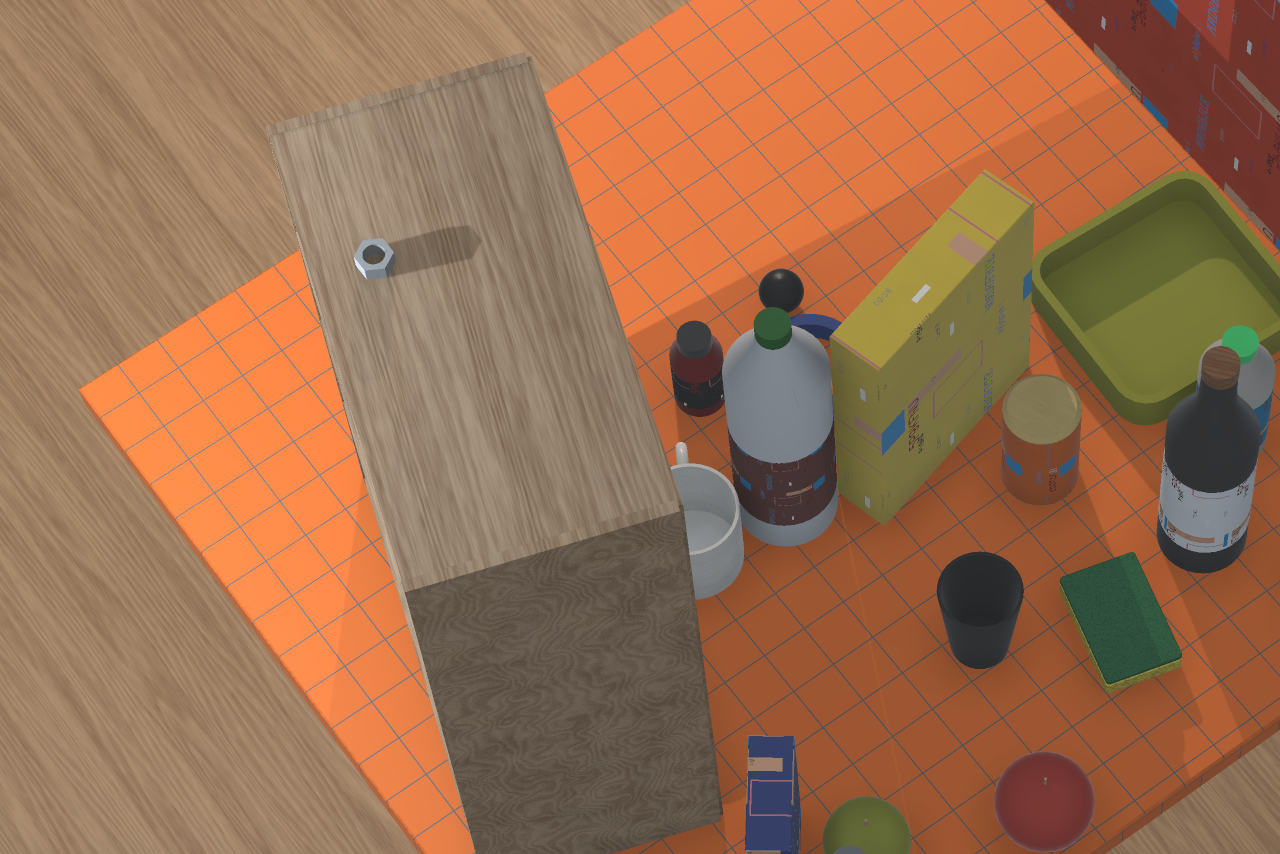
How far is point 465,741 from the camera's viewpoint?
3153mm

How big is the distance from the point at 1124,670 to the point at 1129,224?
43.9cm

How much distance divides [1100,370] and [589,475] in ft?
2.480

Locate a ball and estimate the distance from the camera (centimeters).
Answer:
(781,290), 361.7 centimeters

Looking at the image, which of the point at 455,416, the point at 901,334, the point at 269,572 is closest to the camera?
the point at 455,416

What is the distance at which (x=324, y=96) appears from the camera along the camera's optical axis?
15.841 feet

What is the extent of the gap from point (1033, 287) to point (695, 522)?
1.186 feet

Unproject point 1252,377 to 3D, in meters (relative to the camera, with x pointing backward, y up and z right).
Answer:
(-3.440, 0.041, 0.507)

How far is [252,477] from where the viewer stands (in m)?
3.609

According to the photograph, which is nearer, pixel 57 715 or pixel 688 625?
pixel 688 625

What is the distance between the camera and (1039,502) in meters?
3.535

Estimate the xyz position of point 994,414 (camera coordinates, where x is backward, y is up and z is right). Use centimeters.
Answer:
(-358.9, 1.1, 30.6)

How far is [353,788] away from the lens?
441.8 centimetres

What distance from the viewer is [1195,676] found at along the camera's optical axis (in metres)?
3.461

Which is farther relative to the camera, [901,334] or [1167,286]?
[1167,286]

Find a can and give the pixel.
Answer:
[1040, 439]

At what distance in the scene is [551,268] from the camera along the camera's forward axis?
3026 millimetres

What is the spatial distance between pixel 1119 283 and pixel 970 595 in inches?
13.68

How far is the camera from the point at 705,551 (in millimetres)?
3450
